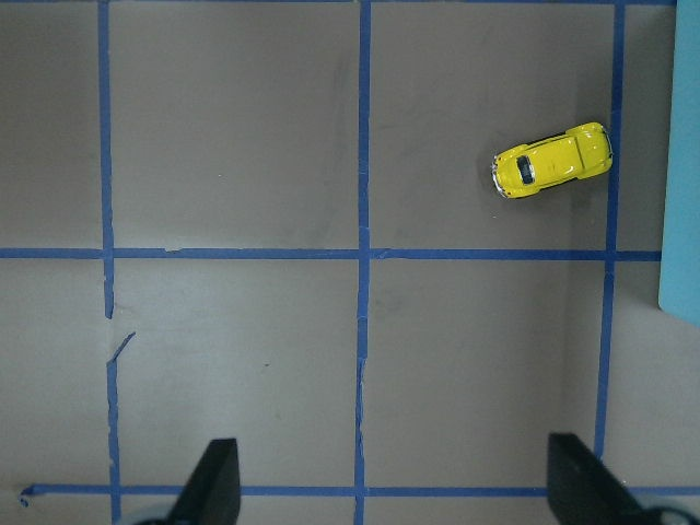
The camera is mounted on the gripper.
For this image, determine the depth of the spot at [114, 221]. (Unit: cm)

~48.3 centimetres

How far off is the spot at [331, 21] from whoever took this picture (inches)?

~18.4 inches

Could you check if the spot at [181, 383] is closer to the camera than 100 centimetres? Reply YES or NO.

YES

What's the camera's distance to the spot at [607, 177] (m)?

~0.484 metres

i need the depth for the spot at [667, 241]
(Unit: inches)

~18.6 inches

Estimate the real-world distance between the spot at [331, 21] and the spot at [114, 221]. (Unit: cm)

~27.9 centimetres

